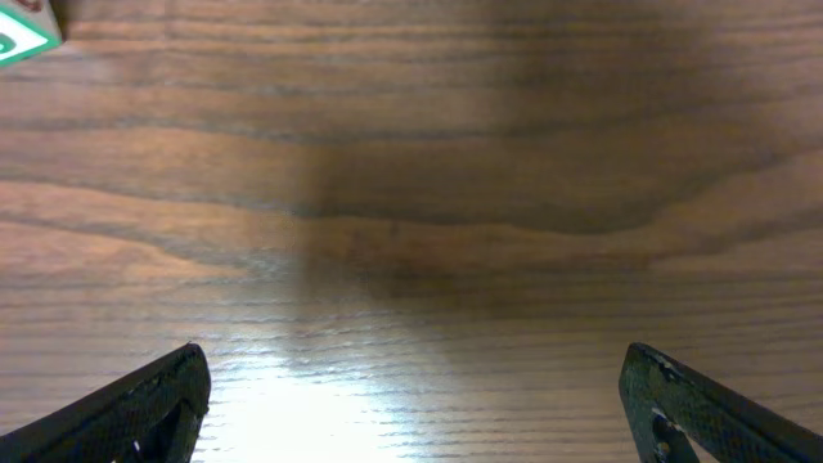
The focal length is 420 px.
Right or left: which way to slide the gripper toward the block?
left
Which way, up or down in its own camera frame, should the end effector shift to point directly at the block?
Needs to go up.
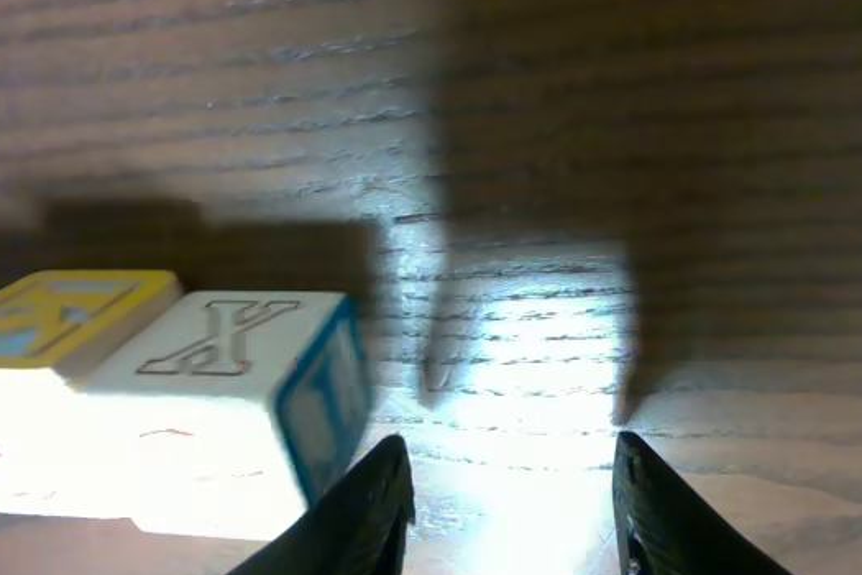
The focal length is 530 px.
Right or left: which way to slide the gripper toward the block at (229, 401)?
left
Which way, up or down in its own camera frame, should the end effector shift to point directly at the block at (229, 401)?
Needs to go up.
